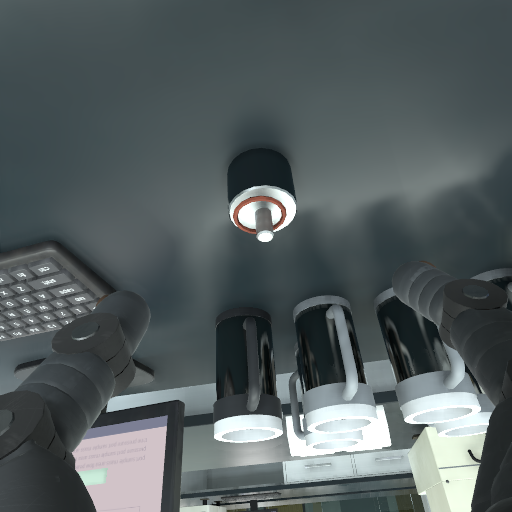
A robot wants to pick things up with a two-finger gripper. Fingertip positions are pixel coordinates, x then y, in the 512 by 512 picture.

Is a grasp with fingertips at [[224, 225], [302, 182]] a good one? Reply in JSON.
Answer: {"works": true}

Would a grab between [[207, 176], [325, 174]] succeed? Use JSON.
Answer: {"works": false, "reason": "slips"}

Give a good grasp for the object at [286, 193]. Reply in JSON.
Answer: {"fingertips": [[215, 210], [310, 200]]}

